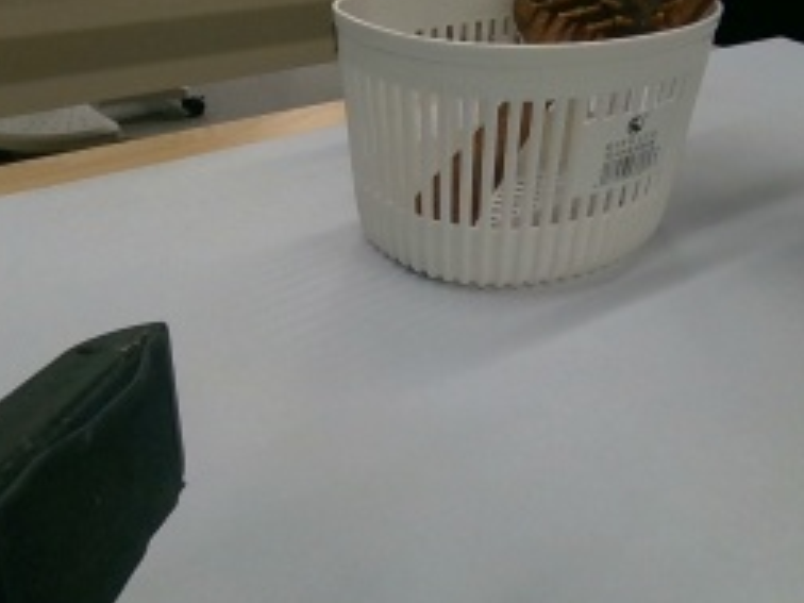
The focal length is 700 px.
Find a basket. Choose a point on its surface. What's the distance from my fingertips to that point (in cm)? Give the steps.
Where the fingertips would meet: at (487, 352), depth ≈ 11.4 cm
Basket: at (518, 196), depth ≈ 26.1 cm
Ahead = object depth - fingertip depth = 26.1 - 11.4 = 14.7 cm
Right of the fingertips ≈ 2.4 cm
Down from the fingertips ≈ -4.9 cm
Straight-line distance = √(ahead² + right² + down²) = √(14.7² + 2.4² + (-4.9)²) = 15.7 cm
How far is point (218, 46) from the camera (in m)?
1.400
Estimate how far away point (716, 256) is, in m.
0.312
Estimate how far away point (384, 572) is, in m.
0.183
